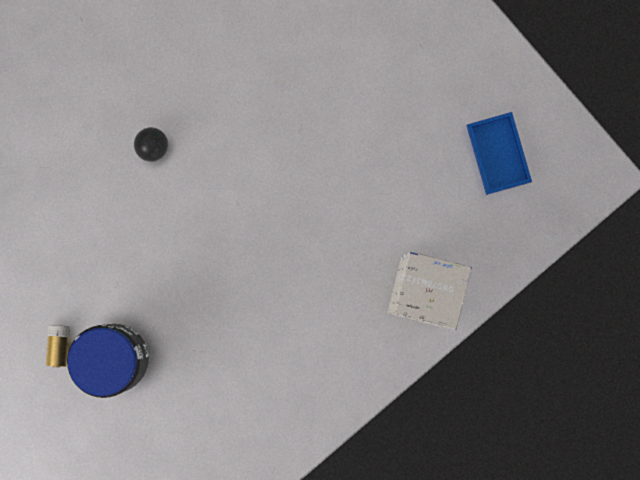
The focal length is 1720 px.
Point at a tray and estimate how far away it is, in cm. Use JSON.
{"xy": [499, 153], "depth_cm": 214.1}
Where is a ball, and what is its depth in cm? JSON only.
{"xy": [151, 144], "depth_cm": 210.0}
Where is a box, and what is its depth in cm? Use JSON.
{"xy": [429, 290], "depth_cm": 193.3}
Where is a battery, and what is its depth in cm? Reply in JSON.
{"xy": [57, 346], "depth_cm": 210.7}
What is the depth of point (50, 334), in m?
2.111
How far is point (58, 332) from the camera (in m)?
2.108
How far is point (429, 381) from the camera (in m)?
2.891
